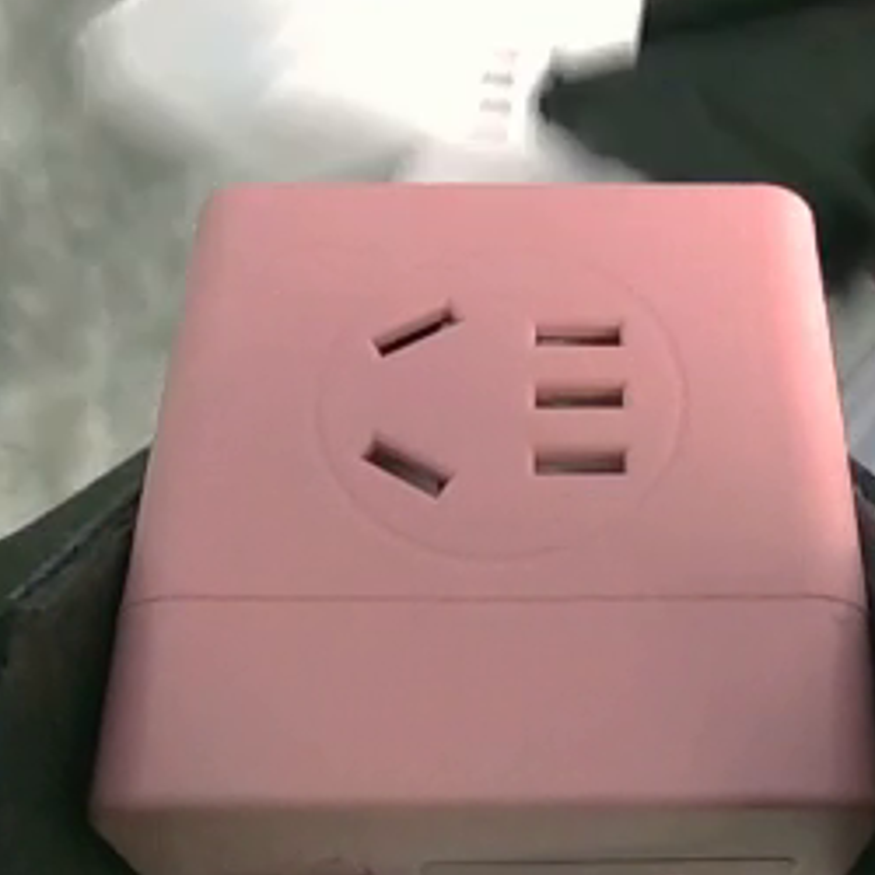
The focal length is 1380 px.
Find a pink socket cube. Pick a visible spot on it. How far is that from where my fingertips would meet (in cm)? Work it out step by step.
Where the fingertips would meet: pixel (518, 466), depth ≈ 14.9 cm
Pink socket cube: pixel (495, 680), depth ≈ 10.0 cm
Ahead = object depth - fingertip depth = 10.0 - 14.9 = -4.9 cm
Right of the fingertips ≈ 0.0 cm
Down from the fingertips ≈ 1.0 cm
Distance = sqrt(ahead^2 + right^2 + down^2) = sqrt((-4.9)^2 + 0.0^2 + 1.0^2) = 5.0 cm
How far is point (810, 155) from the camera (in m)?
0.281
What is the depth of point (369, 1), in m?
0.267
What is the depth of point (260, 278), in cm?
12.6
